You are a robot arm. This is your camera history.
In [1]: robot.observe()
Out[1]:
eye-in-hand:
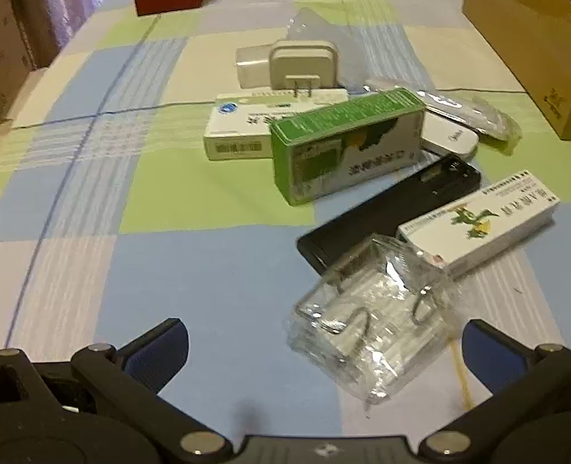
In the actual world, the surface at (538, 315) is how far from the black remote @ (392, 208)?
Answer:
About 12.2 centimeters, straight-line.
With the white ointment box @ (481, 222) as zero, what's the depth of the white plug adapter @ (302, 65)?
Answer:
by 10.4 centimeters
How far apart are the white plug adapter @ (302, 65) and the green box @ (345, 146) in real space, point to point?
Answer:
About 11.7 centimeters.
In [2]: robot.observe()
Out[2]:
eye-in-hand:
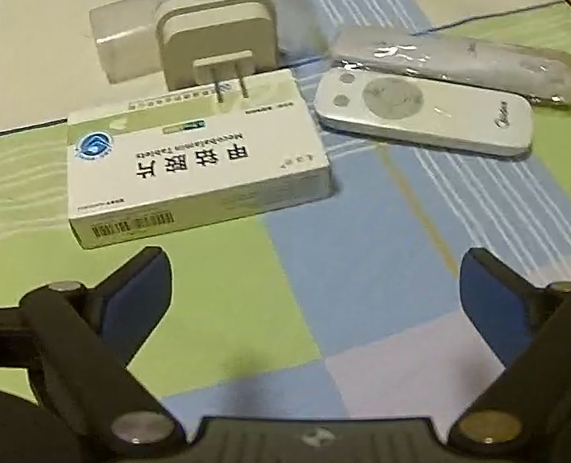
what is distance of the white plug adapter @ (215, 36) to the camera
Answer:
Around 27.5 centimeters.
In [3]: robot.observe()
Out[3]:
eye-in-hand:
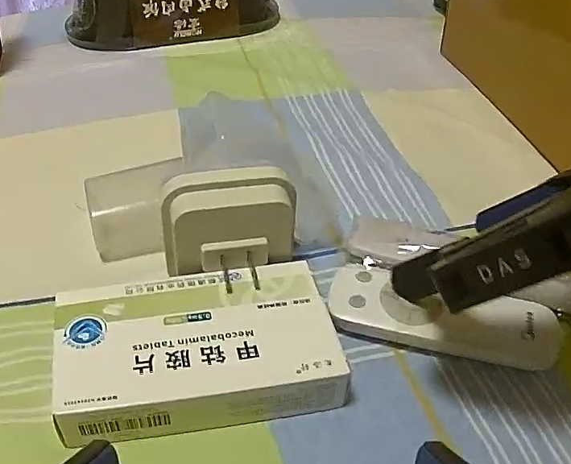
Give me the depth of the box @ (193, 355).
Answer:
I'd say 23.3 centimeters.
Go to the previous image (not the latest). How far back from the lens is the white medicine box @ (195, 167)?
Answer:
Around 26.2 centimeters.
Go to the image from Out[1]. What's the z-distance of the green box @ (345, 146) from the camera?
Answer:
Looks like 27.9 centimeters.
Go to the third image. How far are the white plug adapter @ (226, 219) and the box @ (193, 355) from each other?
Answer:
About 6.3 centimeters apart.
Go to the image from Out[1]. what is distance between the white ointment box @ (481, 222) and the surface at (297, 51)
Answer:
I'd say 21.8 centimeters.
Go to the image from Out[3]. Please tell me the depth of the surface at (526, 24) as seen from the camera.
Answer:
Close to 40.9 centimeters.
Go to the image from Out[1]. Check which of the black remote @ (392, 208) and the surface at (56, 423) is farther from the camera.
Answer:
the black remote @ (392, 208)
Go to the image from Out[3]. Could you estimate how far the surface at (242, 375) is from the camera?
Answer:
22.8 centimeters from the camera.
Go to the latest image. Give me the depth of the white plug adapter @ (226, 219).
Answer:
About 26.3 centimeters from the camera.
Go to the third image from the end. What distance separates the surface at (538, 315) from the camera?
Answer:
22.5 centimeters, roughly.
